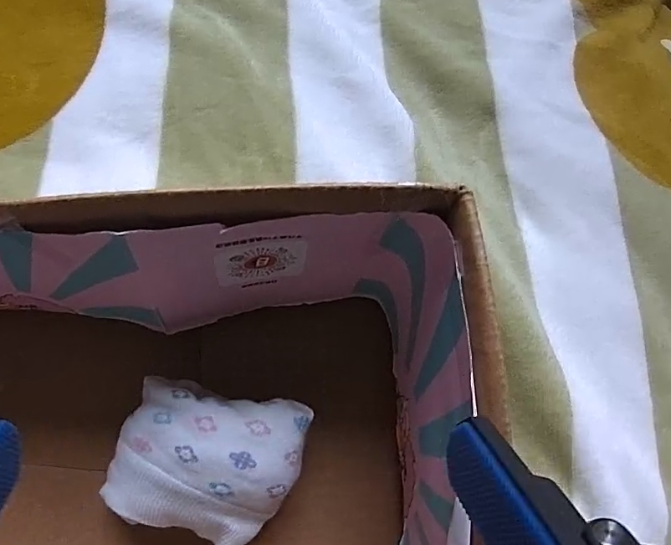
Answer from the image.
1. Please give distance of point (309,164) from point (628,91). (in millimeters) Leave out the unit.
235
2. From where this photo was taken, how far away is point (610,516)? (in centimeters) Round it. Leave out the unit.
21
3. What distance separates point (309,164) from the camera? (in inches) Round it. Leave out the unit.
10
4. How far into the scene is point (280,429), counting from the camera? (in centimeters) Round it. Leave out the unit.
17
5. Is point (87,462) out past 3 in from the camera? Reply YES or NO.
YES
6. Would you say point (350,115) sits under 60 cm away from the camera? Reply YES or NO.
YES
